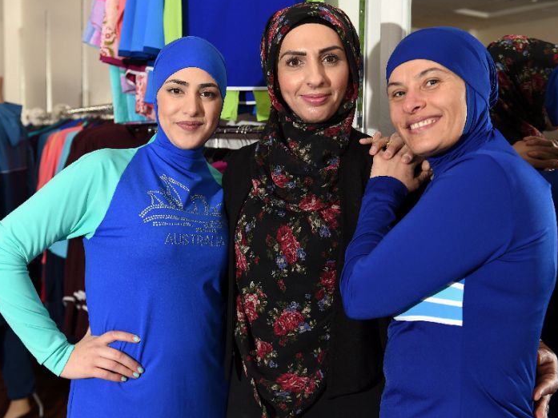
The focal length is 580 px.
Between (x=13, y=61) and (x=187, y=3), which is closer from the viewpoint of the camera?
(x=187, y=3)

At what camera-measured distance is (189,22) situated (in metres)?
2.30

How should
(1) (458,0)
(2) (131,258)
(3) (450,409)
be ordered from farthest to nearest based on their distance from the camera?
1. (1) (458,0)
2. (2) (131,258)
3. (3) (450,409)

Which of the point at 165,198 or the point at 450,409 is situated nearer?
the point at 450,409

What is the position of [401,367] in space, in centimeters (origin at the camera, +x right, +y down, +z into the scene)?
(22, 29, 107)

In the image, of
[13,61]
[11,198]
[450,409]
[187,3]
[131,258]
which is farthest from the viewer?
[13,61]

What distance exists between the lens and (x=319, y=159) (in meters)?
1.42

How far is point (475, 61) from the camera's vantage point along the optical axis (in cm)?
105

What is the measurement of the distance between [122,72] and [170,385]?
6.00 feet

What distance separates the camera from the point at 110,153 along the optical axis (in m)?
1.39

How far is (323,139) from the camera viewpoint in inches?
55.9

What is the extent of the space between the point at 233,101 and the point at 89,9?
298cm

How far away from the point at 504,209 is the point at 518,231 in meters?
0.04

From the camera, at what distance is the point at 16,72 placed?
5.56 meters

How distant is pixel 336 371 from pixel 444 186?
0.54m

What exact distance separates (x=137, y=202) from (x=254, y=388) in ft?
1.70

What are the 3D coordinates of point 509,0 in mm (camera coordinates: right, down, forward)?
(2941, -2665, 7488)

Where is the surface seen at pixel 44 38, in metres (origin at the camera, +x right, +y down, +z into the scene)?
(-2.08, -1.51, 5.17)

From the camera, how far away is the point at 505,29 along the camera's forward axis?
897 cm

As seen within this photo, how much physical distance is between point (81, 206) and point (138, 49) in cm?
121

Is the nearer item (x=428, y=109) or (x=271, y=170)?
(x=428, y=109)

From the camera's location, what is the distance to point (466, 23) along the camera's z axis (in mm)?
8862

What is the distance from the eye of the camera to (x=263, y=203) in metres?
1.42
